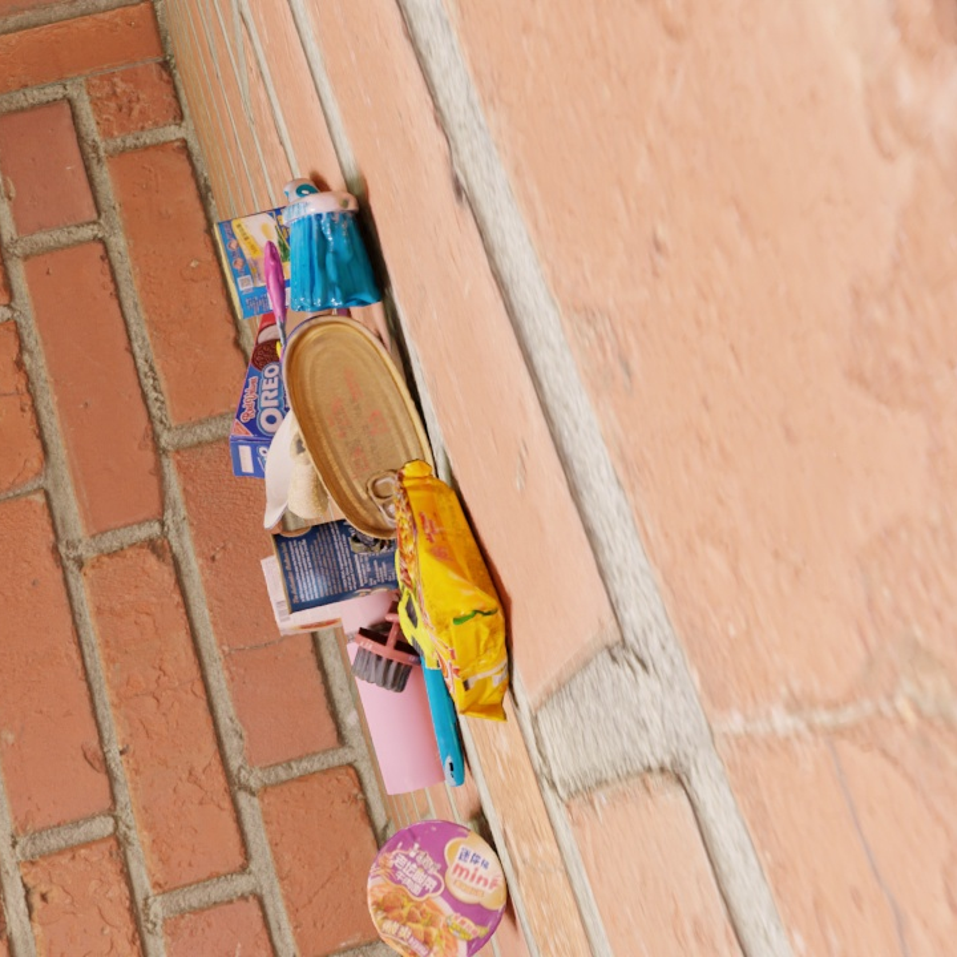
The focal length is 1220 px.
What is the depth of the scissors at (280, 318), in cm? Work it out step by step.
Edge pixels: (263, 248), (286, 403)
Real size parallel to the image plane ≈ 10.9 cm
Size in the image = sqrt((286 - 263)^2 + (403 - 248)^2) = 157 px
Distance from the camera = focal length * real size / size in the image = 1220 * 10.9 / 157 = 84.7 cm
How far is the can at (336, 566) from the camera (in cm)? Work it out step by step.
Edge pixels: (281, 574), (395, 548)
Real size parallel to the image plane ≈ 10.6 cm
Size in the image = sqrt((395 - 281)^2 + (574 - 548)^2) = 117 px
Distance from the camera = focal length * real size / size in the image = 1220 * 10.6 / 117 = 110.5 cm
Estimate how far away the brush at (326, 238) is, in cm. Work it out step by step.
Edge pixels: (311, 179), (311, 313)
Real size parallel to the image plane ≈ 9.7 cm
Size in the image = 313 - 179 = 134 px
Distance from the camera = focal length * real size / size in the image = 1220 * 9.7 / 134 = 88.3 cm
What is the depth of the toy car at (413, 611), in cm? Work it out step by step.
Edge pixels: (397, 548), (432, 669)
Real size parallel to the image plane ≈ 9.6 cm
Size in the image = sqrt((432 - 397)^2 + (669 - 548)^2) = 126 px
Distance from the camera = focal length * real size / size in the image = 1220 * 9.6 / 126 = 93.0 cm
